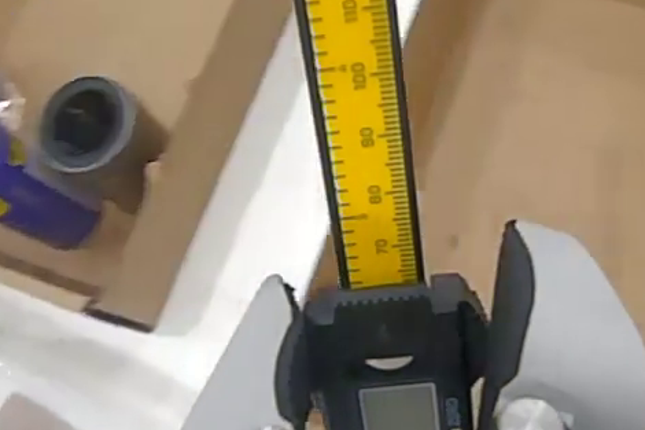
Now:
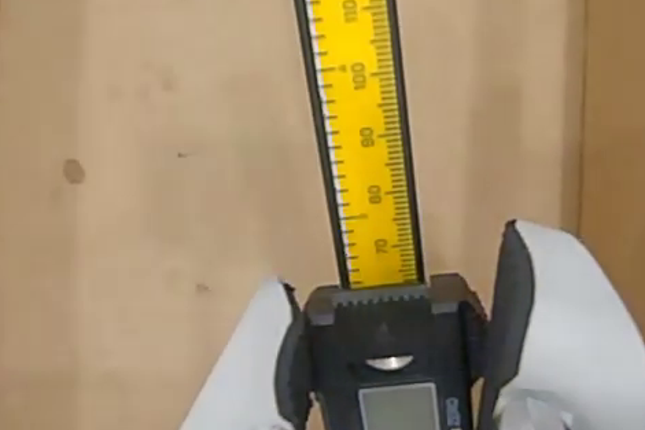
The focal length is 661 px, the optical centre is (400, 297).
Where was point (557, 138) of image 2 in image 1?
out of view
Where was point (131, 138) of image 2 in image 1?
[493, 233]
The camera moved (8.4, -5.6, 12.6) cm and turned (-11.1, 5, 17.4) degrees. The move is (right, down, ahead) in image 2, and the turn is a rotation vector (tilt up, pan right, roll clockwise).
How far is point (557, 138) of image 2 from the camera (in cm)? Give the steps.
In image 1: out of view, so can't triangulate
Estimated depth ≈ 20.2 cm
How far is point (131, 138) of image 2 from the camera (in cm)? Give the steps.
In image 1: (493, 233)
Lens distortion: small
With the camera's turn undone = (493, 233) rotated by (11.1, -5, -17.4) degrees = (394, 85)
Parallax in x = 394 − 131 = 263 px
Pixels from centre = 394 − 400 = -6 px
Depth = (focal length × move right − pixels from centre × move ahead) / parallax = (661 × 8.4 − (-6) × 12.6) / 263 = (5552.4 − (-75.6)) / 263 = 5628 / 263 = 21.4 cm
